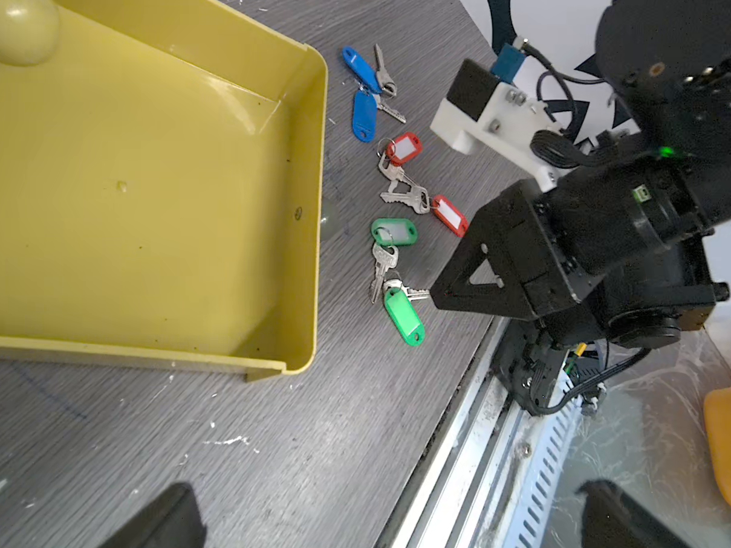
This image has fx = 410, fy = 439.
Sideways adjustment for the shallow yellow plastic drawer near (104, 228) (centimetres)?
=> left 15.5
Sideways adjustment for the green tag near (399, 307) (centimetres)?
=> right 1.2
How far is the shallow yellow plastic drawer near (104, 228) in front of your fingers, counting only the direction they point (centimetres)? Number only.
=> 14.9
